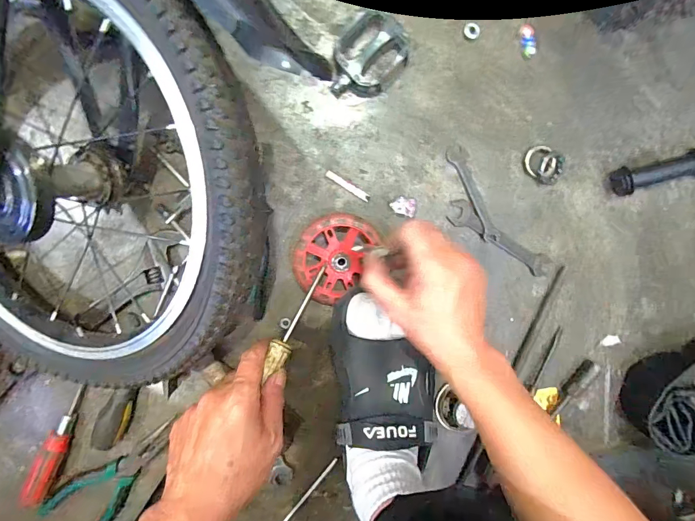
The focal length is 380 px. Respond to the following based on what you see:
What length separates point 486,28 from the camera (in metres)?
0.42

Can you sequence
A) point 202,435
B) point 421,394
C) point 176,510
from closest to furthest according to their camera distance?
point 176,510
point 202,435
point 421,394

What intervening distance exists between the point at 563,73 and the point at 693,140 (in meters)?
0.18

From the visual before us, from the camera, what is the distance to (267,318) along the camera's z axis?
44.9 cm

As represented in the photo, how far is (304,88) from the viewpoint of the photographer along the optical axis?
0.42 metres

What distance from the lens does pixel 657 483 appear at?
447mm

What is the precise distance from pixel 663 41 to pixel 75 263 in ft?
2.31

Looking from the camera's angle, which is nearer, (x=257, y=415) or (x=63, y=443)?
(x=257, y=415)

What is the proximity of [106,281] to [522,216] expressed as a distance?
0.49m

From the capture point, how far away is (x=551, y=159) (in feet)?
1.43

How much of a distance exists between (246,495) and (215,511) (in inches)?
1.00

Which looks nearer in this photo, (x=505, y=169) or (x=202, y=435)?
(x=202, y=435)

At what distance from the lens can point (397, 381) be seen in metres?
0.40

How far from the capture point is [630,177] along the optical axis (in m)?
0.43

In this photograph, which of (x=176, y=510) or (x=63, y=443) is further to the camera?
(x=63, y=443)

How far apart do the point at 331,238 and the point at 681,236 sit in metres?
0.44

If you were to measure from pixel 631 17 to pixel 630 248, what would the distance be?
26.1cm

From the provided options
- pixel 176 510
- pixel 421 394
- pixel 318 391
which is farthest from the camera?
pixel 318 391

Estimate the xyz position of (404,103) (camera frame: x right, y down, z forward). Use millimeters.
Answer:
(63, -175, 423)

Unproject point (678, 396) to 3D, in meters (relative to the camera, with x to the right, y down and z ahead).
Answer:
(0.385, 0.159, 0.445)

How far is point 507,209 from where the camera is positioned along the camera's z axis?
17.88 inches

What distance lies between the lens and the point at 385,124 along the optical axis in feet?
1.40

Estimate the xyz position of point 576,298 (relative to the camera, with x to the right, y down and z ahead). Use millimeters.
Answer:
(284, 47, 476)
